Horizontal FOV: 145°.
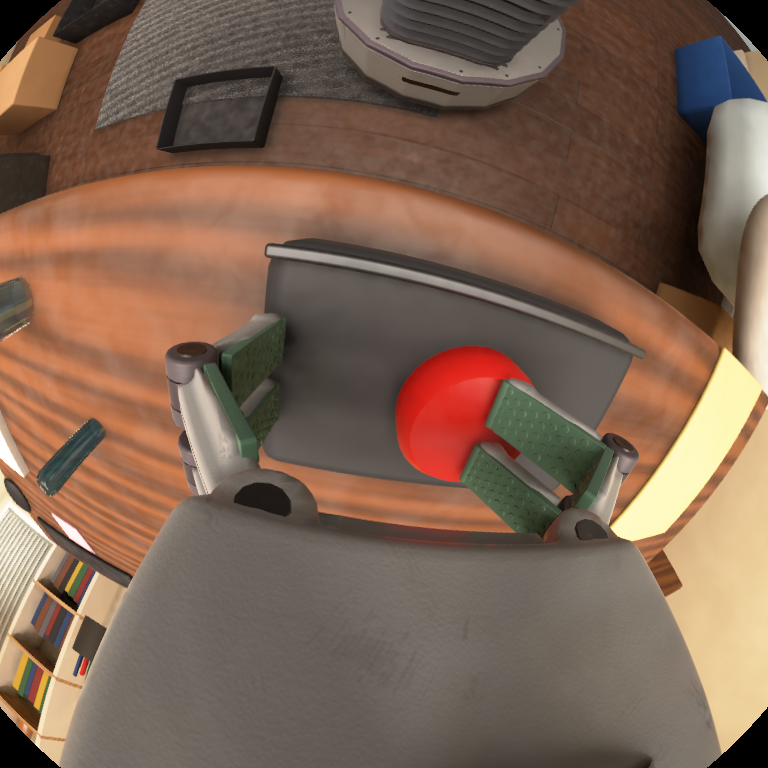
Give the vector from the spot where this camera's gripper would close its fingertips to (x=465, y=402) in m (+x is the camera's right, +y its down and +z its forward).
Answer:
(0.025, 0.000, -0.015)

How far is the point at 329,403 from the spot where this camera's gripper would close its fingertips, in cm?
3.3

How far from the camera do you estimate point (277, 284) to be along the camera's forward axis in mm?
112

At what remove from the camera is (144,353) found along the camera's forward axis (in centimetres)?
17.4

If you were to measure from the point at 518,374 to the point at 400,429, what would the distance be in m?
0.054

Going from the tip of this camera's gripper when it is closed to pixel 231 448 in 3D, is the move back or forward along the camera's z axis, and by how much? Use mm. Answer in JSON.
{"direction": "back", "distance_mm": 80}

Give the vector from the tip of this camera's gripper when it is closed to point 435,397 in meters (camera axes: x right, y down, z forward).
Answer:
(0.013, -0.002, -0.015)

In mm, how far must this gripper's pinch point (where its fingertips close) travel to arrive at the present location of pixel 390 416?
16

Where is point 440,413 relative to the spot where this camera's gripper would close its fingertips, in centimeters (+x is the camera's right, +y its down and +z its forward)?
(1.6, 0.5, -1.3)

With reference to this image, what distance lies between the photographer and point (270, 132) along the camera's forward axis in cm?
63.3

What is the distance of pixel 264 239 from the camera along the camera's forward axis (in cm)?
14.5

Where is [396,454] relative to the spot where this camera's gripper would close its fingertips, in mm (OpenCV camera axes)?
(0, 30, 24)

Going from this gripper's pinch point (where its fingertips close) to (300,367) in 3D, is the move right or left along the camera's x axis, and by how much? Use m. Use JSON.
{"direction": "left", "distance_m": 0.043}

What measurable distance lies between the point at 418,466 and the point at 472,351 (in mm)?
56

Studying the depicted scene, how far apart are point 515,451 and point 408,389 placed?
0.058 metres

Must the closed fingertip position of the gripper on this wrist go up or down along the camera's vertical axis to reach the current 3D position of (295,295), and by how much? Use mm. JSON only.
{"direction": "up", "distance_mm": 42}

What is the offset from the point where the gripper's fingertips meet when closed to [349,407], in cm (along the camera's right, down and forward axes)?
(-2.2, 0.4, 1.0)

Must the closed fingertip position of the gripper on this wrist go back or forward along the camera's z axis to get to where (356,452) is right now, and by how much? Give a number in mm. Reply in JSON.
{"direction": "forward", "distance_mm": 23}

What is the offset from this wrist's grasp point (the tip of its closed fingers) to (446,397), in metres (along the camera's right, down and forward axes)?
(0.017, -0.002, -0.016)

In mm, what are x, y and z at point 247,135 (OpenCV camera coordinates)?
(-410, -746, 626)
